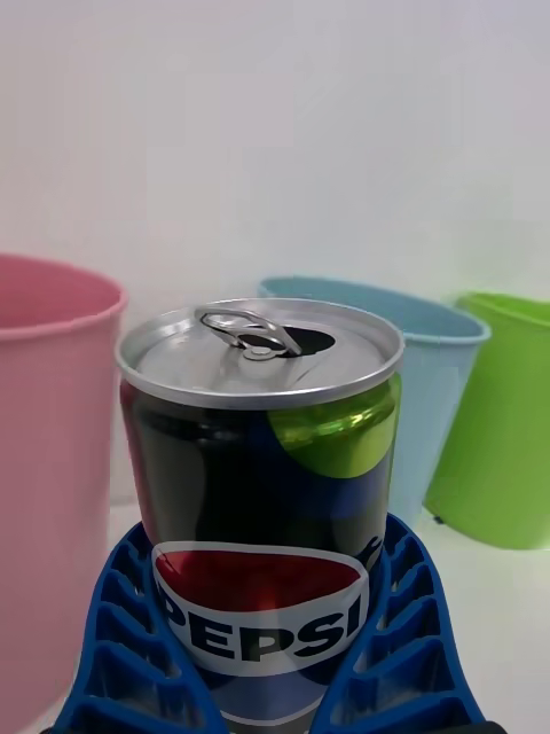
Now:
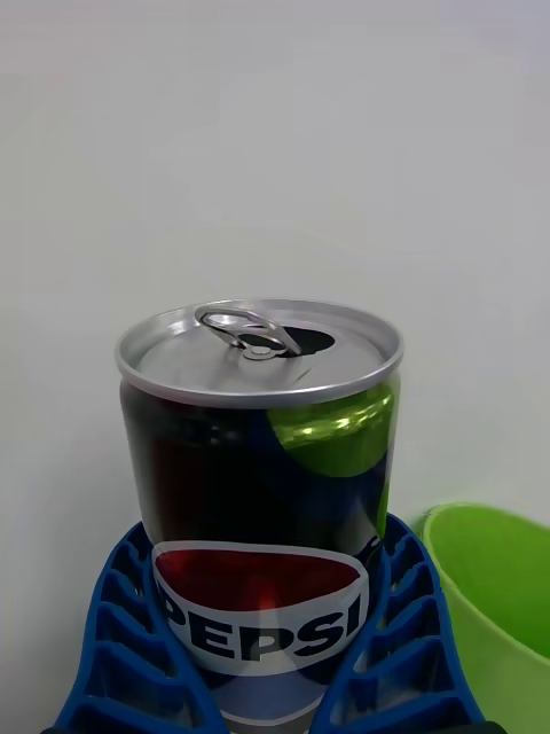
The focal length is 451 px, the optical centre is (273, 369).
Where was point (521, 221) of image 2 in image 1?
[532, 44]
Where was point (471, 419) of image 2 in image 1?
[501, 212]
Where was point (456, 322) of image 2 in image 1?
[484, 123]
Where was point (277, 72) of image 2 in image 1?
out of view
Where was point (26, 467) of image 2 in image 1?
[224, 166]
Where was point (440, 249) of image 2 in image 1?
[469, 60]
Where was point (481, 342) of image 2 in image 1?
[505, 144]
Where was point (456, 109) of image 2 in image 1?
out of view
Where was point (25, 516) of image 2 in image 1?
[220, 201]
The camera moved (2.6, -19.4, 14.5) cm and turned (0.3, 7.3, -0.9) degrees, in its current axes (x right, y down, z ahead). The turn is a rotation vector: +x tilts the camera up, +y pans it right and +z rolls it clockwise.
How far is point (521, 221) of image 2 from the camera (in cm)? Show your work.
Match in image 1: (532, 44)
Lens distortion: small
With the camera's turn undone = (532, 44) rotated by (-0.3, -7.3, 0.9) degrees = (464, 71)
Disparity in y = 71 − 221 = -150 px
Pixels from centre = 71 − 369 = -298 px
Depth = (focal length × move down − pixels from centre × move ahead) / disparity = (451 × (-19.4) − (-298) × 14.5) / (-150) = (-8749.4 − (-4321)) / (-150) = -4428.4 / (-150) = 29.5 cm
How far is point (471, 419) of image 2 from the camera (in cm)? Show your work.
Match in image 1: (501, 212)
Lens distortion: small
With the camera's turn undone = (501, 212) rotated by (-0.3, -7.3, 0.9) degrees = (435, 226)
Disparity in y = 226 − 419 = -193 px
Pixels from centre = 226 − 369 = -143 px
Depth = (focal length × move down − pixels from centre × move ahead) / disparity = (451 × (-19.4) − (-143) × 14.5) / (-193) = (-8749.4 − (-2073.5)) / (-193) = -6675.9 / (-193) = 34.6 cm
